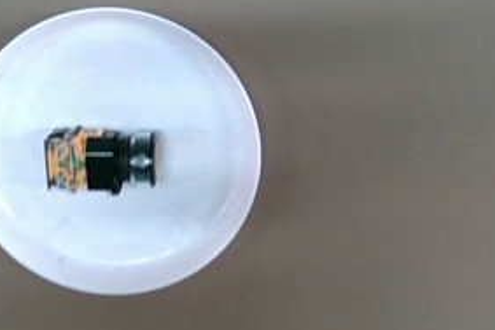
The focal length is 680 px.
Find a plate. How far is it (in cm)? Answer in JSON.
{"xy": [97, 68], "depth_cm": 41.6}
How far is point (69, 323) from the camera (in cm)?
47.0
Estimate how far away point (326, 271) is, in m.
0.459
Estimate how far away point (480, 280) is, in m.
0.461
